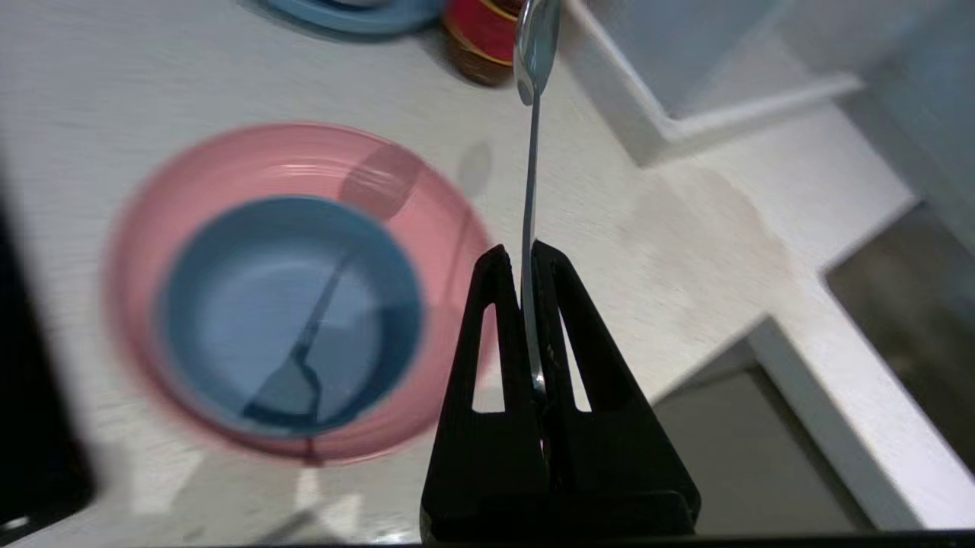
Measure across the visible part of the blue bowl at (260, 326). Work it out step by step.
True size ≈ 13.1 cm
Opposite edges: (169, 361), (412, 270)
Size in the image = √((412 − 169)² + (361 − 270)²) = 259 px
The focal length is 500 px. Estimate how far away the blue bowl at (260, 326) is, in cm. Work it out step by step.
Depth = focal length × true size ÷ size in the image = 500 × 13.1 ÷ 259 = 25.3 cm
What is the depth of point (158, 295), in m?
0.248
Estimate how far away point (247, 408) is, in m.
0.248
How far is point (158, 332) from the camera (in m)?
0.243
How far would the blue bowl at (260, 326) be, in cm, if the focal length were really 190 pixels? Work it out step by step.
Depth = focal length × true size ÷ size in the image = 190 × 13.1 ÷ 259 = 9.6 cm
